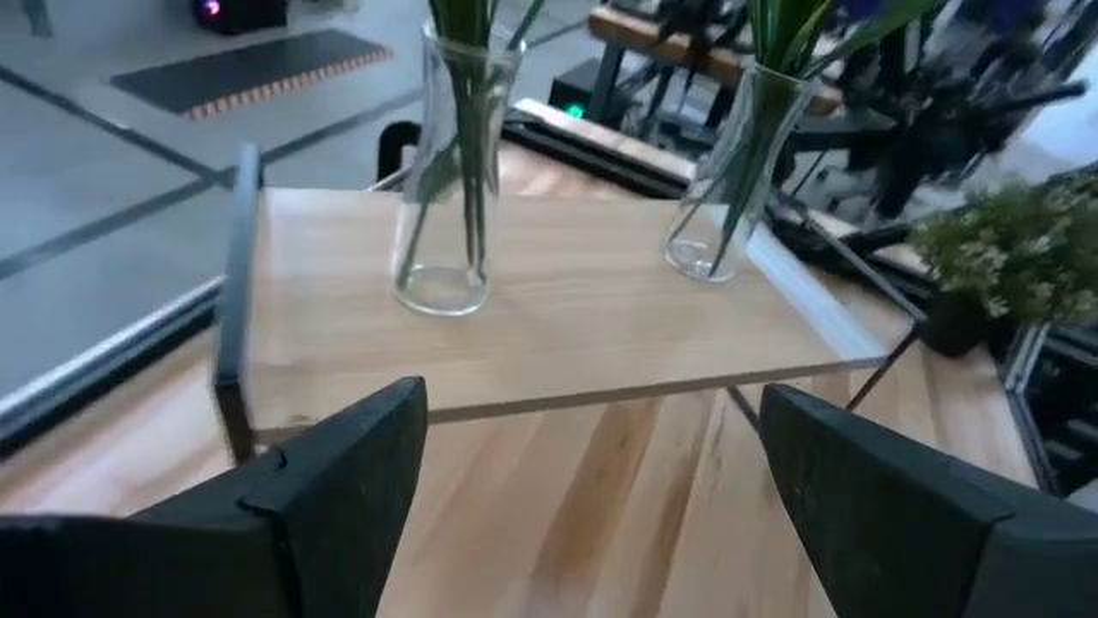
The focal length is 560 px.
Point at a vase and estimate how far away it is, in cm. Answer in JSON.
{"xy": [723, 203], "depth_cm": 37.2}
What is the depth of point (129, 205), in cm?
181.7
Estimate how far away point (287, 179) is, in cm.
212.2
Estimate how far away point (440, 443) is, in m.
0.424
